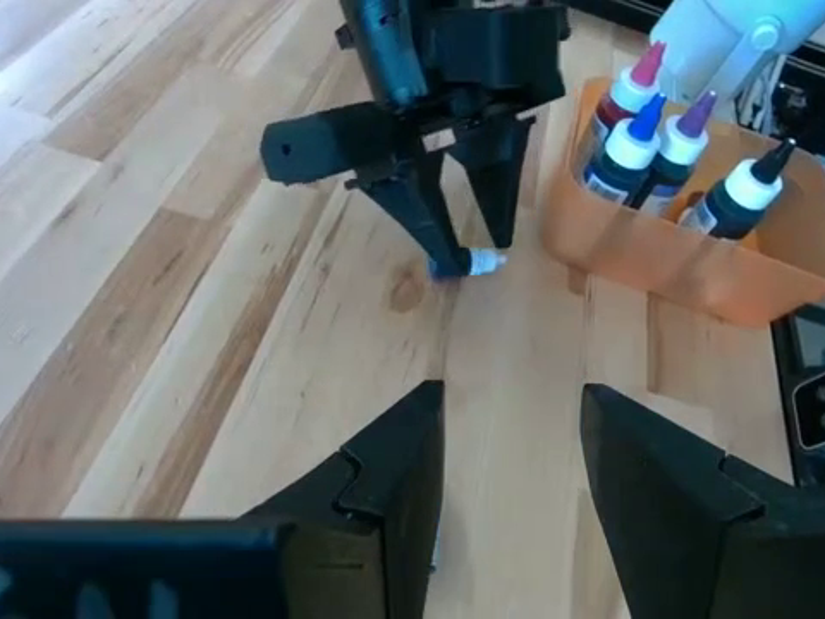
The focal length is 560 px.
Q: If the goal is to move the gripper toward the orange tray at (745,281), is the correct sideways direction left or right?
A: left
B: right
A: B
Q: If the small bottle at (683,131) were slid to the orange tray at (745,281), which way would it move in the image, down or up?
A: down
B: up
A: A
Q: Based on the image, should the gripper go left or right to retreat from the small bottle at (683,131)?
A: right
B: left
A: B
